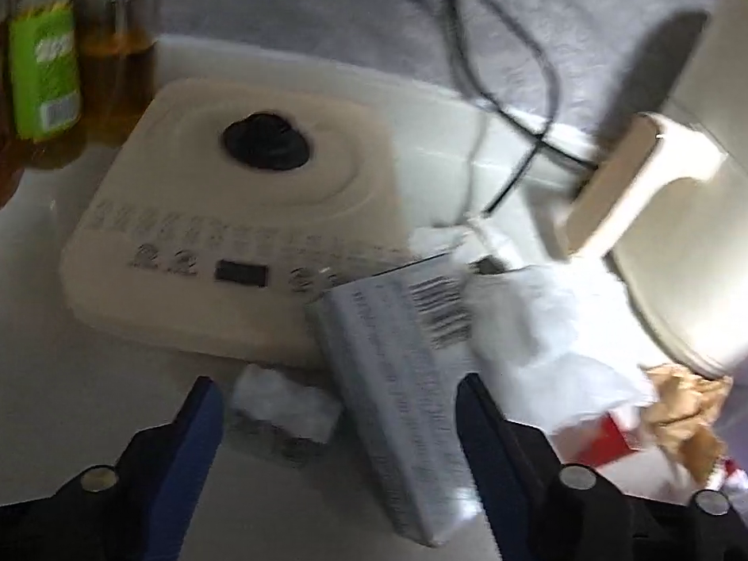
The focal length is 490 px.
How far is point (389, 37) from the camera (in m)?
0.339
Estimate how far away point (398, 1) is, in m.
0.318
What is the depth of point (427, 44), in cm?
34.2
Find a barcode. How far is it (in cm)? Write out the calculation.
Position in the image: (439, 299)
Edges: (431, 278), (453, 344)
Apparent span = √((453 − 431)² + (344 − 278)²) = 70 px
Real span ≈ 2.8 cm
Depth = focal length × real span ÷ apparent span = 490 × 2.8 ÷ 70 = 19.6 cm
